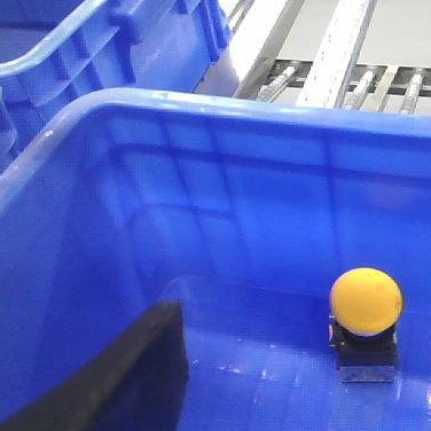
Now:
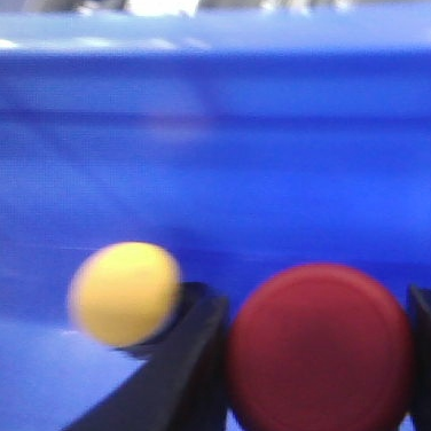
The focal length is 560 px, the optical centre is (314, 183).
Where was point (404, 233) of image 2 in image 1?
out of view
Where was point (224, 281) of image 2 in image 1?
hidden
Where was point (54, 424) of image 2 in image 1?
[257, 415]
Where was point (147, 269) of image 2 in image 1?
[384, 285]
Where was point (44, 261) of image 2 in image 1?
[242, 295]
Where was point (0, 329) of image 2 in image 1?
[209, 341]
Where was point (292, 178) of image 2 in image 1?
out of view
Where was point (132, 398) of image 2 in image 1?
on the gripper
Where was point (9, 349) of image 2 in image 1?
[217, 356]
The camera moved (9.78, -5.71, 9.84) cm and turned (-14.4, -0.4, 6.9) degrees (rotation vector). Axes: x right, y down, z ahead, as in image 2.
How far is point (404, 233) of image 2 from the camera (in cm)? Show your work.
In image 1: out of view, so can't triangulate
Depth ≈ 22.3 cm
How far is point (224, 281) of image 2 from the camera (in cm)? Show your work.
In image 1: hidden, so can't triangulate
Depth ≈ 26.9 cm
